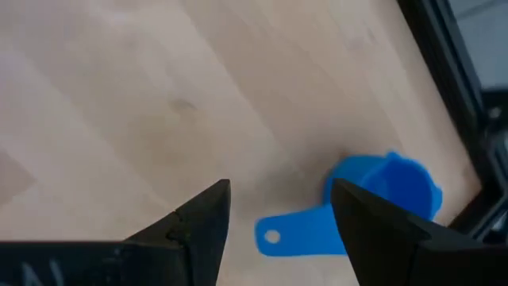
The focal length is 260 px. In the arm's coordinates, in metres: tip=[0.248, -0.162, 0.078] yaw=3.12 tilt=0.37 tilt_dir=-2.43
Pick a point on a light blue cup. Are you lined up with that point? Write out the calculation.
Light blue cup: pixel (390, 175)
Where the gripper would land: (235, 156)
Offset right in the image ≈ 0.126 m
Offset up in the image ≈ -0.017 m
Image right, in the arm's axes = (cos(yaw), sin(yaw)) = (cos(3.12), sin(3.12)) = (-1.000, 0.022)
Image up, in the arm's axes = (-sin(yaw), cos(yaw)) = (-0.022, -1.000)
Move = offset right × image right + offset up × image up = 0.126 × (-1.000, 0.022) + (-0.017) × (-0.022, -1.000) = (-0.126, 0.020) m
New position = tip + move = (0.248, -0.162) + (-0.126, 0.020) = (0.122, -0.142) m
Distance to move = √((-0.126)² + 0.020²) = 0.128 m
Lined up (within 0.02 m)? 0.128 ≥ 0.02, so no
